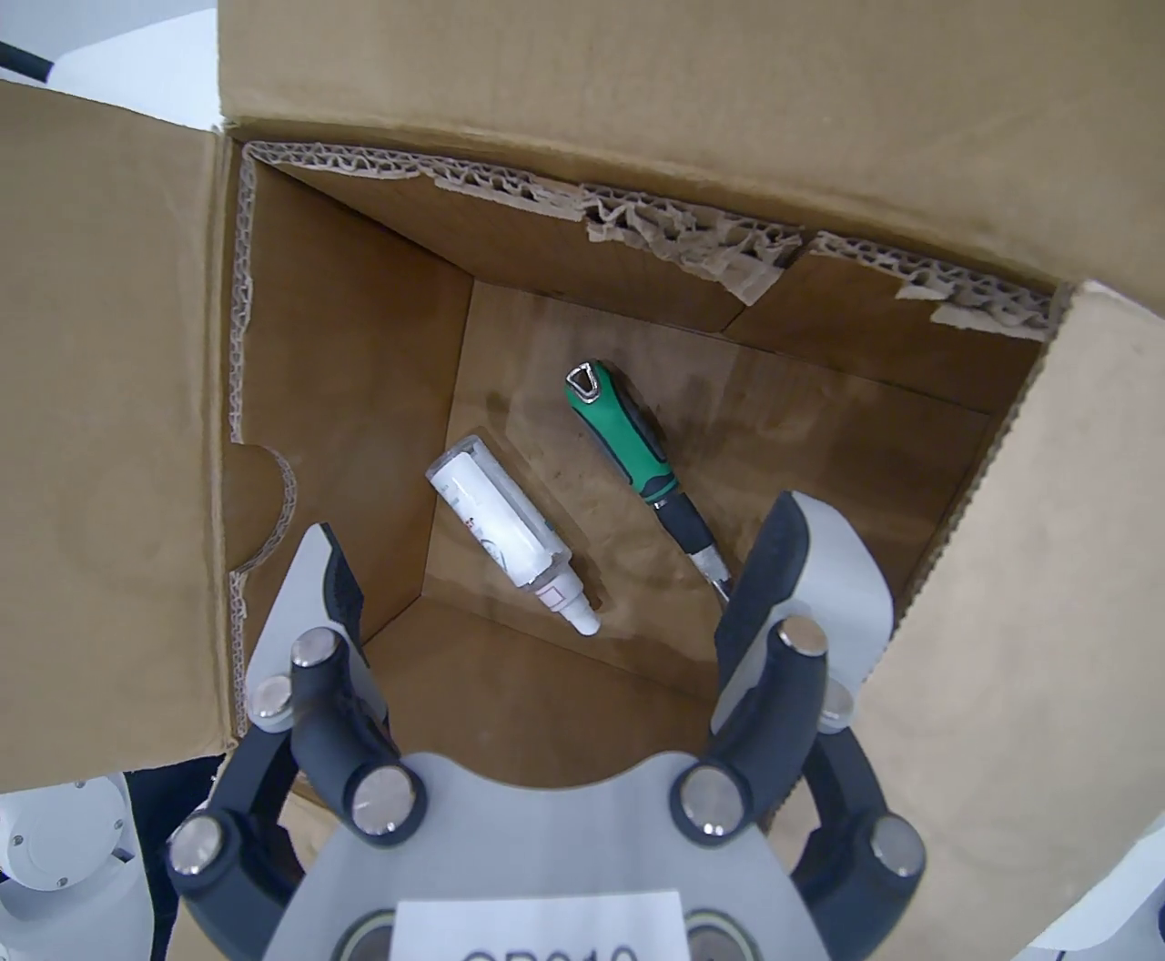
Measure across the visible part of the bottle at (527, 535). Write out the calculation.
True span ≈ 4.0 cm
Endpoints: (496, 562), (546, 521)
Span in pixels = √((546 − 496)² + (562 − 521)²) = 65 px
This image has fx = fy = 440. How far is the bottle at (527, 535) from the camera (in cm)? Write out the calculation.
Distance from the camera = focal length × true span ÷ span in pixels = 440 × 4.0 ÷ 65 = 27.1 cm
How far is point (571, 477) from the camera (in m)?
0.290
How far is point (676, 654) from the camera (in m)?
0.300
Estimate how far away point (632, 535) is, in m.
0.288
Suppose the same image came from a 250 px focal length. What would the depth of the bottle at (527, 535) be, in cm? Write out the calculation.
Distance from the camera = focal length × true span ÷ span in pixels = 250 × 4.0 ÷ 65 = 15.4 cm
